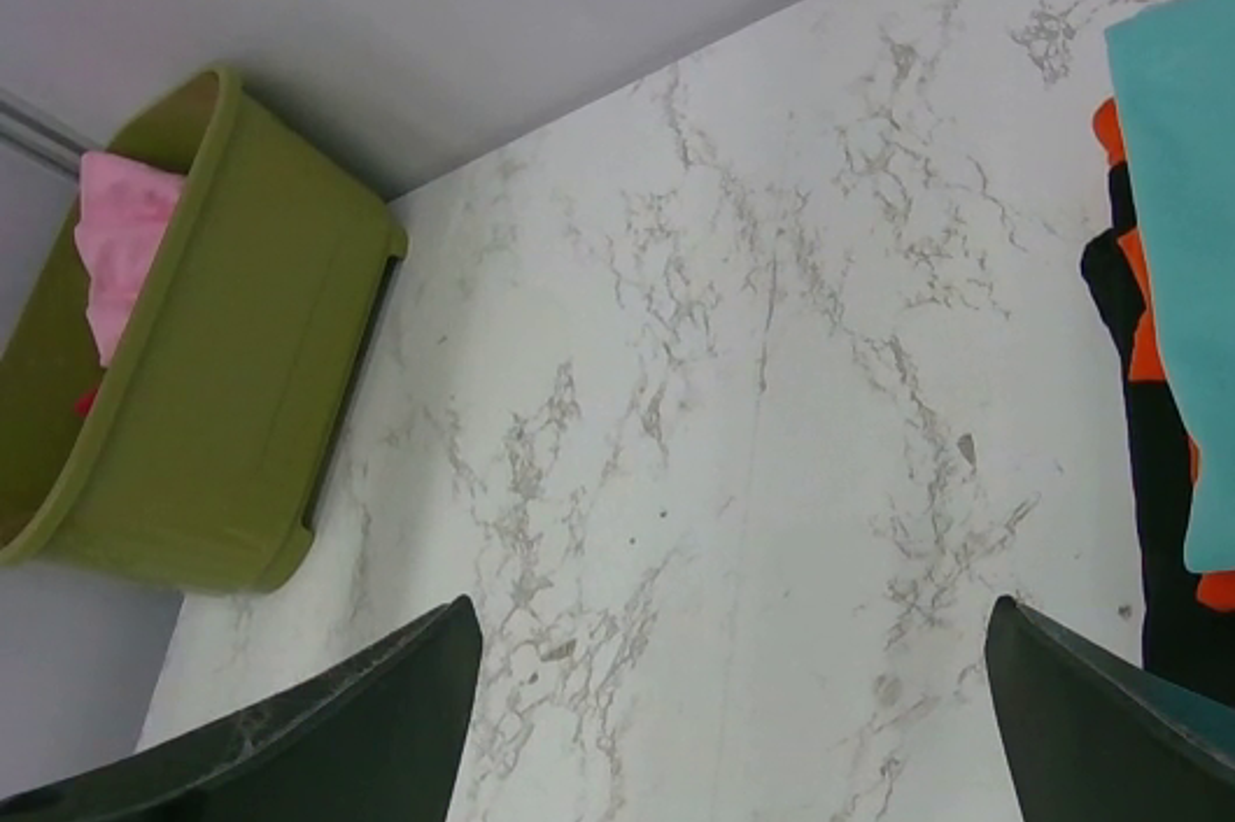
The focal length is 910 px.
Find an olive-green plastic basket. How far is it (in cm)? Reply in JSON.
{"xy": [189, 471], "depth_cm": 59.2}
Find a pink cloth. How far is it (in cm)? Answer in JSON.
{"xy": [126, 199], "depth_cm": 74.3}
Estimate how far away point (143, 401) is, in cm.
56.3
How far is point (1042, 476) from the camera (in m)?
0.36
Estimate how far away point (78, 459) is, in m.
0.53
